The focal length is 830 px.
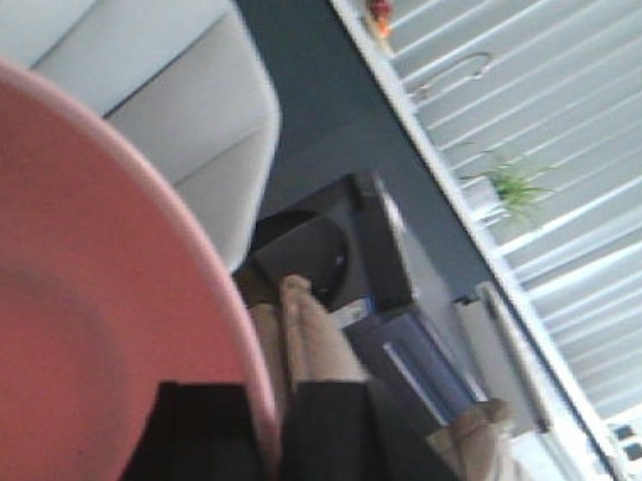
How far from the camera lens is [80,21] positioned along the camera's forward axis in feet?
3.243

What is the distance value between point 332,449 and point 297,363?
4.983ft

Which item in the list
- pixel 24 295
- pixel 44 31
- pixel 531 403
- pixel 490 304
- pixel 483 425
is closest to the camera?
pixel 24 295

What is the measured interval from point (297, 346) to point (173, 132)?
2.167ft

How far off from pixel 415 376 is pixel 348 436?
6.166 feet

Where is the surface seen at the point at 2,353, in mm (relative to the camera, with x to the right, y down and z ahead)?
(-68, 24, 174)

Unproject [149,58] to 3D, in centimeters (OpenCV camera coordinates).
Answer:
(-22.4, -23.9, 107.7)

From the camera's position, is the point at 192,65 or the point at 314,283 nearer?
the point at 192,65

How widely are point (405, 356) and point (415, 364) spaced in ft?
0.116

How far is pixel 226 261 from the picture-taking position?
1067 millimetres

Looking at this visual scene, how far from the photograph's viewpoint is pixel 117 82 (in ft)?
3.533

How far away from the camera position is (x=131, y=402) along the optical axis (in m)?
0.170

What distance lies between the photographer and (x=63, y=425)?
0.575ft

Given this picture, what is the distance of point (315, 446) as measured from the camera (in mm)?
108

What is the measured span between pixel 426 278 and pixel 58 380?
2.074 metres

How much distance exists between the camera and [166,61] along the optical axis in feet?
3.595

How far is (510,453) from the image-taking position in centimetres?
174.2

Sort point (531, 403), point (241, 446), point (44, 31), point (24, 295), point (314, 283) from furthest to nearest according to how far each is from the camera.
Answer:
1. point (531, 403)
2. point (314, 283)
3. point (44, 31)
4. point (24, 295)
5. point (241, 446)

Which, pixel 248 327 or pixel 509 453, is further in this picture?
pixel 509 453

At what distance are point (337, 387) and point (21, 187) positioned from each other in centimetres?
7.4

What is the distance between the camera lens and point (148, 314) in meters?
0.160

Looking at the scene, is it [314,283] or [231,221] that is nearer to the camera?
[231,221]

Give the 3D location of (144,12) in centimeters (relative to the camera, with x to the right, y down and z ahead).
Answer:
(-22.0, -28.5, 102.6)
